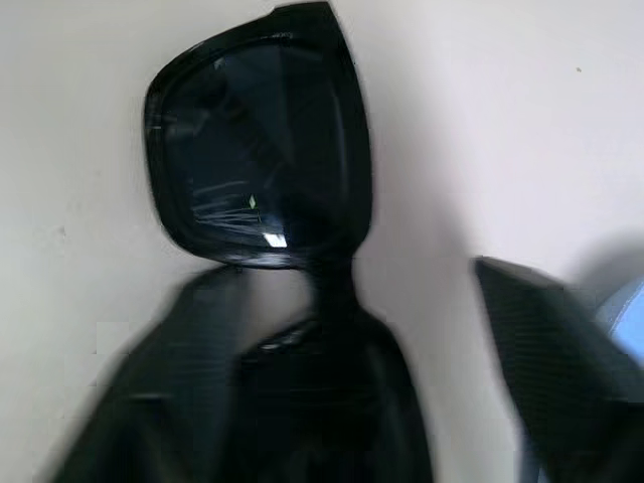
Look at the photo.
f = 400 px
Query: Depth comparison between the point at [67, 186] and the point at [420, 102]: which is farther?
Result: The point at [420, 102] is the farther one.
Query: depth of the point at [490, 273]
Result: Its depth is about 9.3 cm.
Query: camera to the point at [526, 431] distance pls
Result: The depth is 7.5 cm.
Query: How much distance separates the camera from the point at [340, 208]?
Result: That's 9.8 cm.
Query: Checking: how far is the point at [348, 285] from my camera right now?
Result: It's about 10.5 cm away.
